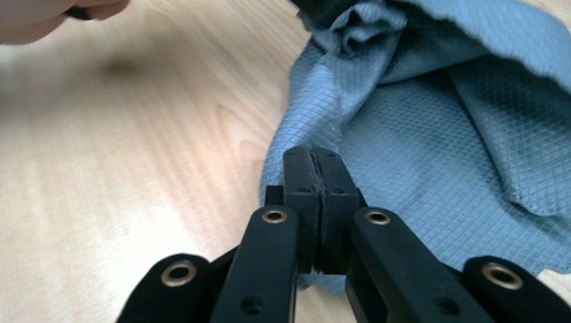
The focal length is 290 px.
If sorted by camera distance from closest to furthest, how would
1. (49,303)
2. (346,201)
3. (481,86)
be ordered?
(346,201), (49,303), (481,86)

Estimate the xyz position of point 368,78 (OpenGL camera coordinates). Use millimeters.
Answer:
(43, 43, -152)

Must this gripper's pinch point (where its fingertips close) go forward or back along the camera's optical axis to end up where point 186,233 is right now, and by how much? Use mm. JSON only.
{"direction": "forward", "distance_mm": 21}

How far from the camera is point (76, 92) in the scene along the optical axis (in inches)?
7.44

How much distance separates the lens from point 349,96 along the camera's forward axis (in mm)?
149

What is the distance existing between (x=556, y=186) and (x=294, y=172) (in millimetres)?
101

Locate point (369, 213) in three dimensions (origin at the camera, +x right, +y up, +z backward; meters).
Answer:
(0.021, -0.013, -0.073)

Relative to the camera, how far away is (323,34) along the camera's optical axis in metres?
0.15

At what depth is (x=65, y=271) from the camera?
12.8cm

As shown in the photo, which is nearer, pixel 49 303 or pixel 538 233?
pixel 538 233

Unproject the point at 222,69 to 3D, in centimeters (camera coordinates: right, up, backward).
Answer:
(-4.0, 6.0, -19.0)

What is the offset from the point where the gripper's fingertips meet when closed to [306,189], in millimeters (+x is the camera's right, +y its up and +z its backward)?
(-3, -1, 32)

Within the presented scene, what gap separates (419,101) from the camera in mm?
163

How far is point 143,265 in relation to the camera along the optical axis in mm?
127

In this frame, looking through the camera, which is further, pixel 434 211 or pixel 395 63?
pixel 395 63

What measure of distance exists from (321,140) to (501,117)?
0.09 m

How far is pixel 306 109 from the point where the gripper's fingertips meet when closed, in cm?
3.3

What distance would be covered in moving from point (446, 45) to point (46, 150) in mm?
219

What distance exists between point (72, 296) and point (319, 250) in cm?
11.2

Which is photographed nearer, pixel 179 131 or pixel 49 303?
pixel 49 303

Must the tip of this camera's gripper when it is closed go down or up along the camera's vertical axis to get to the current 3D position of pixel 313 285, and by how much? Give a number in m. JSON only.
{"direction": "down", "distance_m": 0.037}

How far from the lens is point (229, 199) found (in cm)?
14.1

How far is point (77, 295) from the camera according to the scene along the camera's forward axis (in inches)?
4.82

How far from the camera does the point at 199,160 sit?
154 mm

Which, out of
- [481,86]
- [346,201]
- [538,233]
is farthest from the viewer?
[481,86]

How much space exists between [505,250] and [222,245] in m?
0.11

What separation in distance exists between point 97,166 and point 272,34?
139 millimetres
